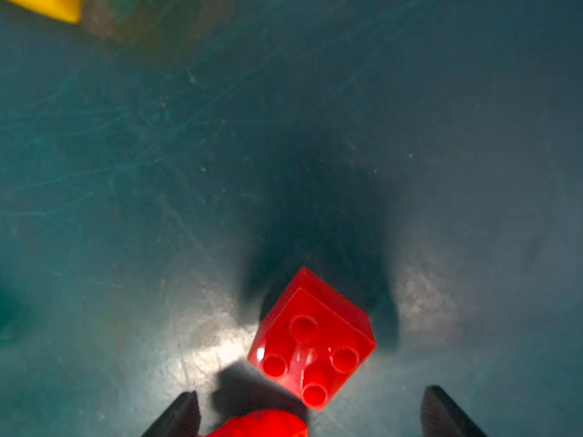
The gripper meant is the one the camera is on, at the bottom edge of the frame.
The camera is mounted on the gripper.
**Question:** Would the red lego at (313, 343) remain out ahead of the end effector after it moves 20mm forward? True or false?
**Answer:** False

**Question:** Before approaching the red lego at (313, 343), how far must I move horizontally and vertically to be lined up? (in mm)
**Answer:** right 6 and up 19

